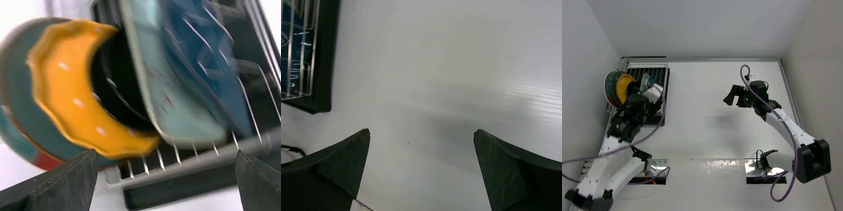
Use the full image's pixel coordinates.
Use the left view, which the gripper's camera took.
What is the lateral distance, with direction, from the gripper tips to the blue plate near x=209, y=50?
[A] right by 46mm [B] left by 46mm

[A]

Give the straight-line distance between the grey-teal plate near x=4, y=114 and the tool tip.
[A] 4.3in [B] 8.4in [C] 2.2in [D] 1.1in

[B]

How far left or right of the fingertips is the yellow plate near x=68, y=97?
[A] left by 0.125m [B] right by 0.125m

[A]

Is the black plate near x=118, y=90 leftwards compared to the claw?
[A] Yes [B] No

[A]

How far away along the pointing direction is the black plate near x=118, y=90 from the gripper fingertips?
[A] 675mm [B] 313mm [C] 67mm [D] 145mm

[D]

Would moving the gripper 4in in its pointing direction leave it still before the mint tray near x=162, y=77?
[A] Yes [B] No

[A]

